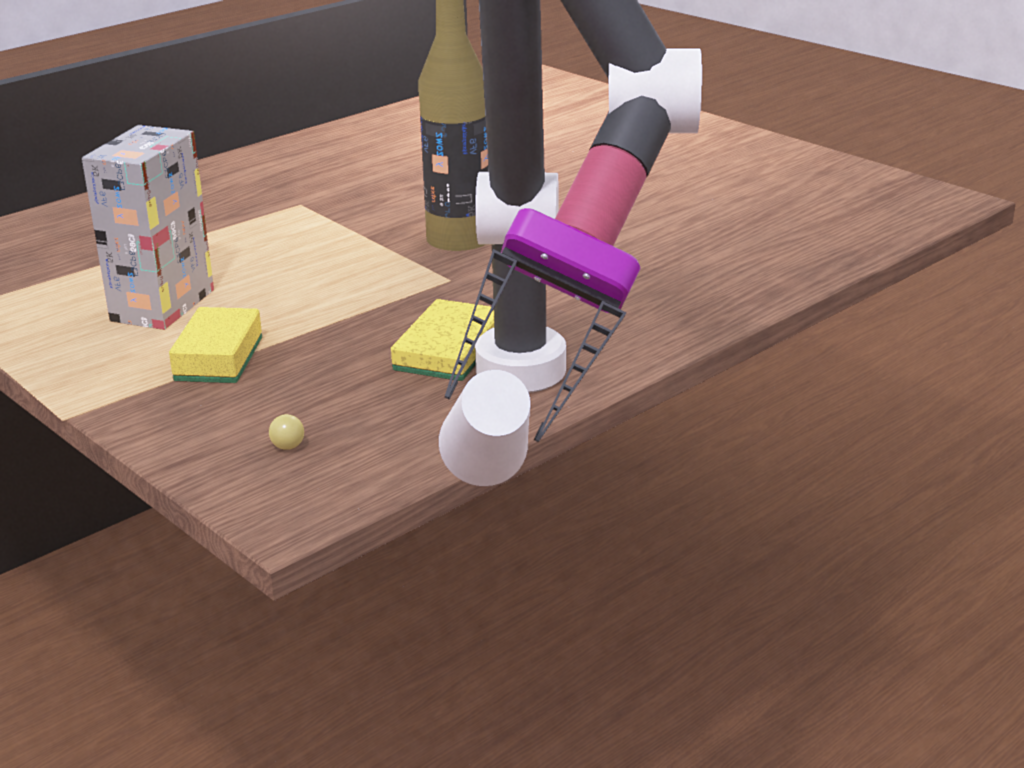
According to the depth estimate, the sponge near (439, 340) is 1.41 m from the camera.
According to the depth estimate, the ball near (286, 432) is 1.27 m from the camera.
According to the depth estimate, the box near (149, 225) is 1.44 m from the camera.
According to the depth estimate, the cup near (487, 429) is 1.01 m from the camera.
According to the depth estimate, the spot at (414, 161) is 1.92 m from the camera.
